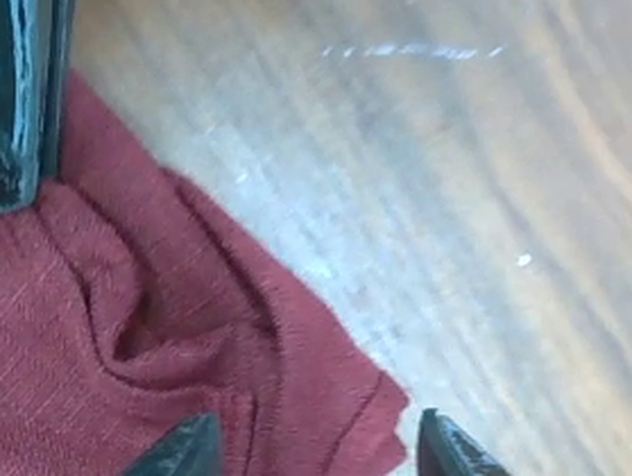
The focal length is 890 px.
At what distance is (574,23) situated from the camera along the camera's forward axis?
0.230 metres

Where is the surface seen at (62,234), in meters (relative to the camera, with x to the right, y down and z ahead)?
(-0.054, -0.001, 0.193)

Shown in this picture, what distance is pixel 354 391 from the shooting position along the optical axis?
20.6 cm

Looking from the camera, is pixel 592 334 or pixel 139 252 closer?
pixel 139 252

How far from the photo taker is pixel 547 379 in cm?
22.9

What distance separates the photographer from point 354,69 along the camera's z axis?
0.221 meters

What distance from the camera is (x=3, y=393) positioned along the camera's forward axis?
7.47 inches

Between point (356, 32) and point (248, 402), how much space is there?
0.093 metres

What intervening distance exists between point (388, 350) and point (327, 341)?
0.023m

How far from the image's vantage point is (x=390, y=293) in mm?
222

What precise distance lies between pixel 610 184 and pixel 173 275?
115 millimetres

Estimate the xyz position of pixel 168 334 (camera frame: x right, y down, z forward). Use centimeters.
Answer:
(-3.3, 2.2, 20.1)

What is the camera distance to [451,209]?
0.225 meters

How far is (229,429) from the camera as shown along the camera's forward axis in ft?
0.629

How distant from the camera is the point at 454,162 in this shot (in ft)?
0.738

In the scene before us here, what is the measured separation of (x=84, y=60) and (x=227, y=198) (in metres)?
0.045

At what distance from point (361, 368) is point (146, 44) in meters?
0.091

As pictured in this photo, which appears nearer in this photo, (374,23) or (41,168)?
(41,168)

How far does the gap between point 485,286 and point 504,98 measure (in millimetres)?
47

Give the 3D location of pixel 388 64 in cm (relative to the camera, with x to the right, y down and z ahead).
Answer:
(1.8, -4.2, 22.2)

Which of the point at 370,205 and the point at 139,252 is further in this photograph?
the point at 370,205
